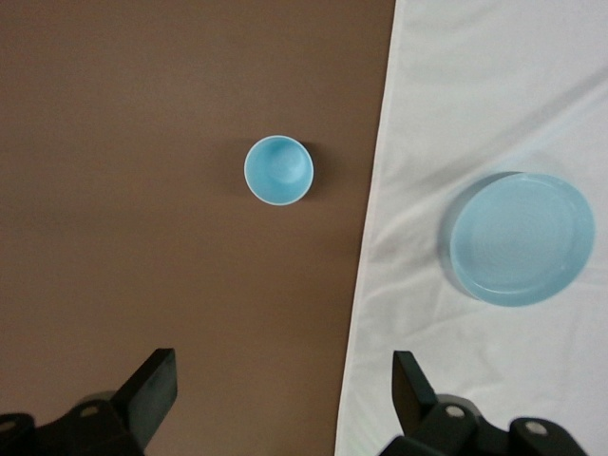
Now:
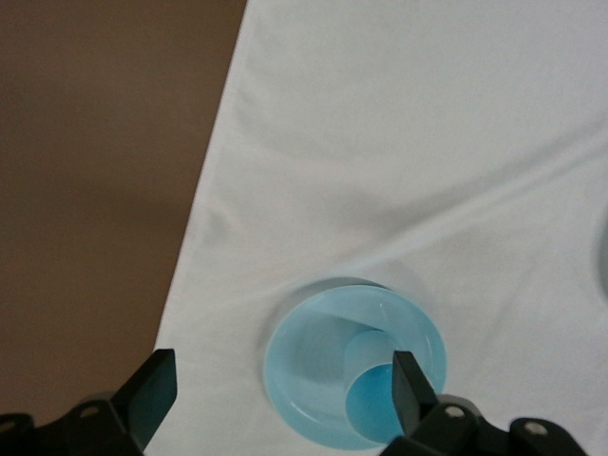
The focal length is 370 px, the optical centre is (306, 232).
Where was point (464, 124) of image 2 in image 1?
[584, 26]
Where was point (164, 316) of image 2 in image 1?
[364, 232]
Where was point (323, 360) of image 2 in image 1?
[490, 241]
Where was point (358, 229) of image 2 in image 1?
[505, 132]
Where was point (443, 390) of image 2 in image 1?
[590, 248]
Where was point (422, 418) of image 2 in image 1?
on the gripper
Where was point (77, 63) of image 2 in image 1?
[276, 53]
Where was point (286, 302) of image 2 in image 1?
[456, 202]
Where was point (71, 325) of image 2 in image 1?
[295, 253]
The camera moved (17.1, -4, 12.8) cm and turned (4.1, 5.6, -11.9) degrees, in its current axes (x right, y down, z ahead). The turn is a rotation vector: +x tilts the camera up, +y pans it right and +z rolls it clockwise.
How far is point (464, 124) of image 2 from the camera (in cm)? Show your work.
In image 1: (584, 26)
Lens distortion: small
With the camera's turn undone = (584, 26) rotated by (-4.1, -5.6, 11.9) degrees = (554, 123)
Parallax in x = 554 - 464 = 90 px
Pixels from centre = 554 - 306 = 248 px
Depth = (focal length × move right - pixels from centre × move ahead) / parallax = (370 × 17.1 - 248 × 12.8) / 90 = (6327 - 3174.4) / 90 = 3152.6 / 90 = 35.0 cm
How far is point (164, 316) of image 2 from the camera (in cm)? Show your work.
In image 1: (364, 232)
Lens distortion: small
With the camera's turn undone = (364, 232) rotated by (-4.1, -5.6, 11.9) degrees = (324, 266)
Parallax in x = 324 - 164 = 160 px
Pixels from centre = 324 - 306 = 18 px
Depth = (focal length × move right - pixels from centre × move ahead) / parallax = (370 × 17.1 - 18 × 12.8) / 160 = (6327 - 230.4) / 160 = 6096.6 / 160 = 38.1 cm
